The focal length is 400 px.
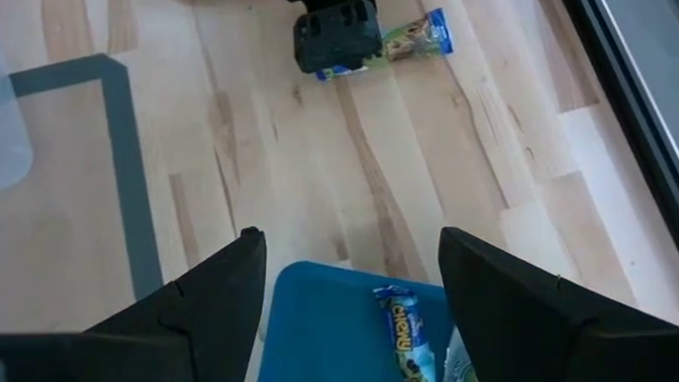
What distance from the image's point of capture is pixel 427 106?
37.1 cm

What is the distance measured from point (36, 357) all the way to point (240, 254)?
53mm

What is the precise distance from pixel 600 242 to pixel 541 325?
0.343 metres

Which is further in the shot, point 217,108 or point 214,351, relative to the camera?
point 217,108

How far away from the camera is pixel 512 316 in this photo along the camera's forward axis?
0.075 m

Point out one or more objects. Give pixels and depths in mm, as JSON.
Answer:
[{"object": "bar", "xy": [415, 36], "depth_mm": 363}]

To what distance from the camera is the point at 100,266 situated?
1.075ft

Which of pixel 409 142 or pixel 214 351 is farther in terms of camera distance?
pixel 409 142

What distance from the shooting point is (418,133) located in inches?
14.38

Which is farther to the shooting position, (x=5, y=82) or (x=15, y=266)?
(x=5, y=82)

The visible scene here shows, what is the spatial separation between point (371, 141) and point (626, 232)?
0.233 metres

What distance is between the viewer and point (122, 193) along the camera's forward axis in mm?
340

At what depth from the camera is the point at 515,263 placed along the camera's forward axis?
0.086 meters

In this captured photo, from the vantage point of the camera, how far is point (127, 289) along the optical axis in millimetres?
325

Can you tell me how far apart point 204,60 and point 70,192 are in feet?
0.543

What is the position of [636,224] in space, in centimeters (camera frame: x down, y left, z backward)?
(2.9, -25.6, -35.8)

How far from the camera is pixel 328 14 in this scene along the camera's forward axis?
261mm

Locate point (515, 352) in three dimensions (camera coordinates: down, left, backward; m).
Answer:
(0.030, -0.032, -0.076)
